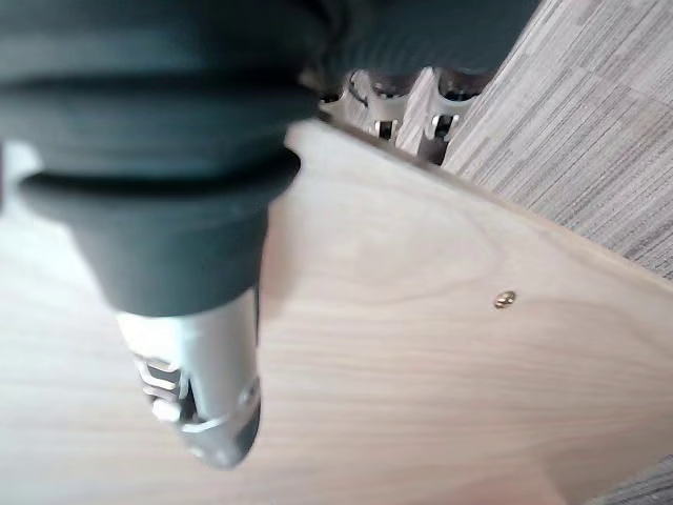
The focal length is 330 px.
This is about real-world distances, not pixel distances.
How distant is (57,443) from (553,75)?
33.71 inches

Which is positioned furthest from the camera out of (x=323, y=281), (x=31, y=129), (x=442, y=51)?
(x=323, y=281)

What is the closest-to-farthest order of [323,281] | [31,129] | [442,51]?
[31,129] < [442,51] < [323,281]

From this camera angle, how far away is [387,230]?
9.4 centimetres

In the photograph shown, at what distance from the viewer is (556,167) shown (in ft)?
2.09

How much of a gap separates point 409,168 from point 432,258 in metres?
0.03

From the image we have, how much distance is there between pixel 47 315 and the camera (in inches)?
3.70

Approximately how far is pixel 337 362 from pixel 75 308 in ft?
0.29

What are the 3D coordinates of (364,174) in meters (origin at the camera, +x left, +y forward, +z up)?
(-0.011, 0.083, 0.024)

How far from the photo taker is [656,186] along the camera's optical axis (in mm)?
526

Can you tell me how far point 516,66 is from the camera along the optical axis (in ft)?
2.22

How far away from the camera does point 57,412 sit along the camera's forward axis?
0.405 feet

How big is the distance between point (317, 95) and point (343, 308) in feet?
0.23

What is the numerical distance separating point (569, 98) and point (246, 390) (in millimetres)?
786

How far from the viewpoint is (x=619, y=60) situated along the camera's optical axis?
0.54 m

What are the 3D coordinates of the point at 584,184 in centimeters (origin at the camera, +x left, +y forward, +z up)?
(-48.1, 60.7, 15.3)

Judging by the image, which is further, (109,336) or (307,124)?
(109,336)

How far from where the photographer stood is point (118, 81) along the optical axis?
4.4 cm

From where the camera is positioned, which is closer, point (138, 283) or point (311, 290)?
point (138, 283)

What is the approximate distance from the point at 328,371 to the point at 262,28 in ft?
0.39

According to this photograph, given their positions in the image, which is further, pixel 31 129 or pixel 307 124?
pixel 307 124

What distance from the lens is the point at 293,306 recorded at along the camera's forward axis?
0.11 metres

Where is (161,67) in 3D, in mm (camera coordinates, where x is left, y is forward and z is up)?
(21, 44, 27)
